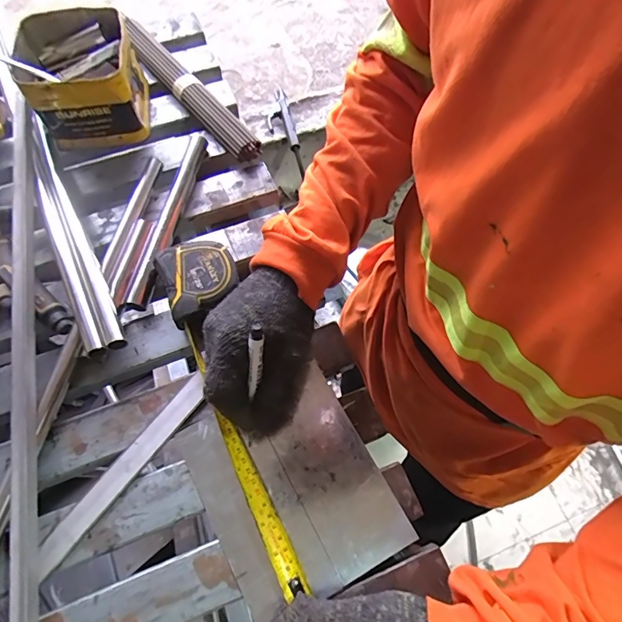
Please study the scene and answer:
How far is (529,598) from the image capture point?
0.265 metres

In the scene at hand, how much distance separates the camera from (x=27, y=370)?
386mm

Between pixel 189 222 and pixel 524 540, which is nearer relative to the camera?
pixel 189 222

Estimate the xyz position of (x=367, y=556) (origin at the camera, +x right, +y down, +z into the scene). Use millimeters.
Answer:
(48, 211, 355)

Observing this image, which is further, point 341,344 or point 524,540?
point 524,540

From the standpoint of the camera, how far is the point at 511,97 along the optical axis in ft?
0.680

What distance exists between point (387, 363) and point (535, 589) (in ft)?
0.858

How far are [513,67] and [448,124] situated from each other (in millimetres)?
56

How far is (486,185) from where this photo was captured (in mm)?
237

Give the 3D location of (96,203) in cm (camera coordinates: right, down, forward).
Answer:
(-25.5, -12.8, 50.6)

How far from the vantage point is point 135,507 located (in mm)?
369

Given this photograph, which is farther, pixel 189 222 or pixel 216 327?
pixel 189 222

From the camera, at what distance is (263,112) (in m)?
1.266

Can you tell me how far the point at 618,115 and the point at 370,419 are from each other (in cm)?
30.5

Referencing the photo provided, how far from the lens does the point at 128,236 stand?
466 mm

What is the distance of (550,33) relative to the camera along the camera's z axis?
0.180 meters

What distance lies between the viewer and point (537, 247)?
231 mm

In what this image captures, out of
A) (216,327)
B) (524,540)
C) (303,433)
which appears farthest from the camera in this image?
(524,540)

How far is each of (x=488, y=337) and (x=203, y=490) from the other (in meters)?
0.277

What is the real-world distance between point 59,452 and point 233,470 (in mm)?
162

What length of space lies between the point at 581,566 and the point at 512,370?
12.8 cm

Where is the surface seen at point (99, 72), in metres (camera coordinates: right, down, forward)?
(-0.251, -0.282, 0.511)

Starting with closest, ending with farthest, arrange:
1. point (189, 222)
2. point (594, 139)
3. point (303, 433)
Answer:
1. point (594, 139)
2. point (303, 433)
3. point (189, 222)
